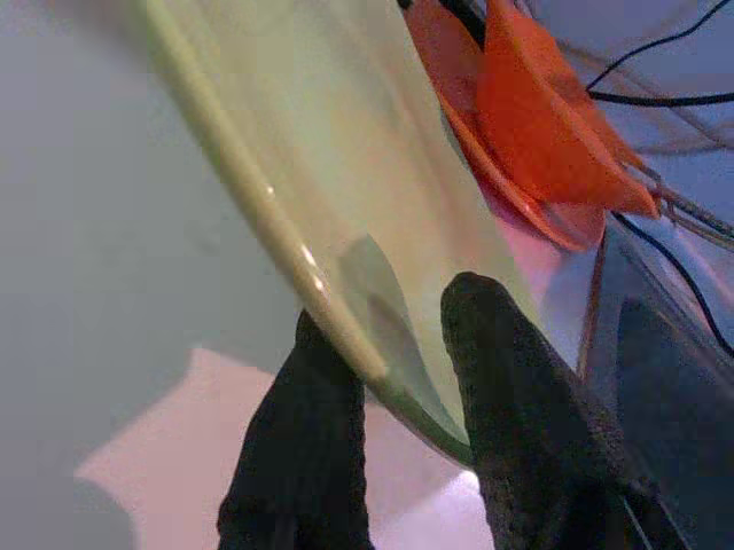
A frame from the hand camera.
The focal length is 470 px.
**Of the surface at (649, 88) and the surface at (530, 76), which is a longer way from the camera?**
The surface at (649, 88) is further away.

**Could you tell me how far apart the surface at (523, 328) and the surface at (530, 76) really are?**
My estimate is 19cm.

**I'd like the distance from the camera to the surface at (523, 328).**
About 8cm from the camera.

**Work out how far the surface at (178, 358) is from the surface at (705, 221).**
Best guess: 32cm.

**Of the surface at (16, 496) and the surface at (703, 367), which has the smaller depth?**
The surface at (16, 496), I think.

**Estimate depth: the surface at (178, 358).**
The depth is 12cm.

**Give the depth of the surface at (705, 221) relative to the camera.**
30cm from the camera.

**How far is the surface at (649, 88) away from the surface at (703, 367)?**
About 25cm.

